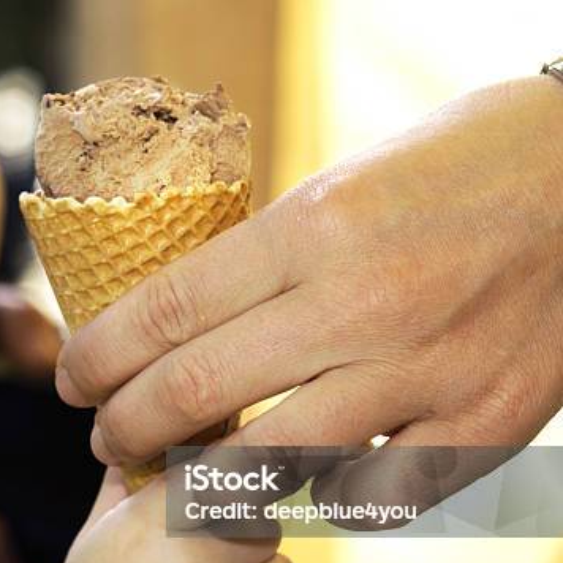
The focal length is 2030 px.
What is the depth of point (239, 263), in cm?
51.7
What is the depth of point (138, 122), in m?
0.532
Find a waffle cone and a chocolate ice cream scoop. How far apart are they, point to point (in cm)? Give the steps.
Waffle cone: pixel (124, 250), depth: about 53.4 cm
Chocolate ice cream scoop: pixel (138, 139), depth: about 53.2 cm
Difference across the image: about 2.9 cm
Depth difference = 53.4 - 53.2 = 0.2 cm
Distance = sqrt(difference across the image^2 + depth difference^2) = sqrt(2.9^2 + 0.2^2) = 2.9 cm
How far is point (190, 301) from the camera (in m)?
0.518
